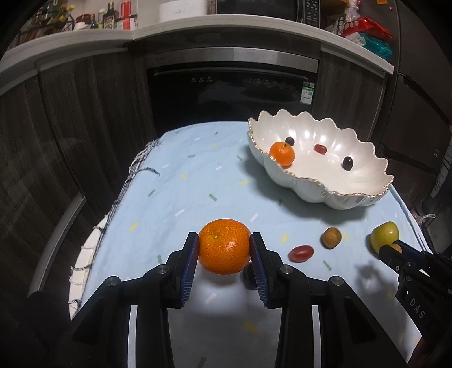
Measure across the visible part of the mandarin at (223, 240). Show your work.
Real size ≈ 4.1 cm
Endpoints: (223, 275), (224, 218)
Size in the image = √((224 - 223)² + (275 - 218)²) = 57 px
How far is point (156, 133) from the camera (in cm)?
63.8
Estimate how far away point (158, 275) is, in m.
0.070
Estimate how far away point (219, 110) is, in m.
0.564
